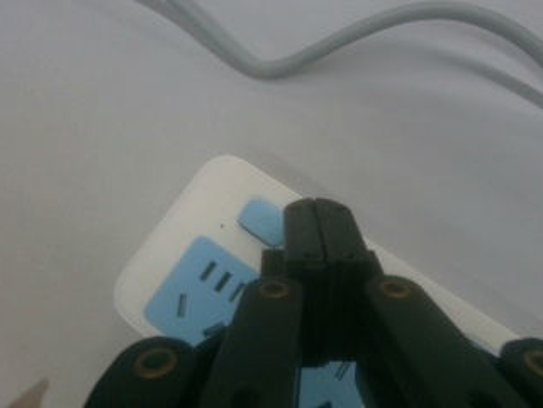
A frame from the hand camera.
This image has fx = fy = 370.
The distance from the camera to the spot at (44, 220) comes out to 16.8 cm.
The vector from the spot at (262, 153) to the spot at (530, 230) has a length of 12.1 cm.
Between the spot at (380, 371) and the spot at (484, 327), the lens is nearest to the spot at (380, 371).
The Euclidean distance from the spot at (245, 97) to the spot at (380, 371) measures 14.3 cm.
